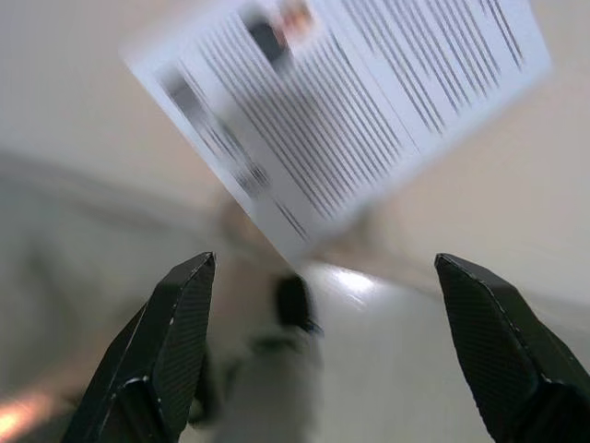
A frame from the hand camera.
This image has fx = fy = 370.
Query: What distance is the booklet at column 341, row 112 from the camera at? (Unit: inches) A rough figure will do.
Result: It's 8 inches away.
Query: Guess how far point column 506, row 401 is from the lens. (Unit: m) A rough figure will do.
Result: Maybe 0.07 meters.
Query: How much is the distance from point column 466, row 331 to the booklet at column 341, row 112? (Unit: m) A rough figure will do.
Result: Close to 0.14 meters.
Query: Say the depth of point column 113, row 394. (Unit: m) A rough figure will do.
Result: 0.06 meters, roughly.
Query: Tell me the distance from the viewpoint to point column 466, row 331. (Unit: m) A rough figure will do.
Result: It's 0.09 meters away.
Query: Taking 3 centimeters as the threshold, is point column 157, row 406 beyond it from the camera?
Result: Yes
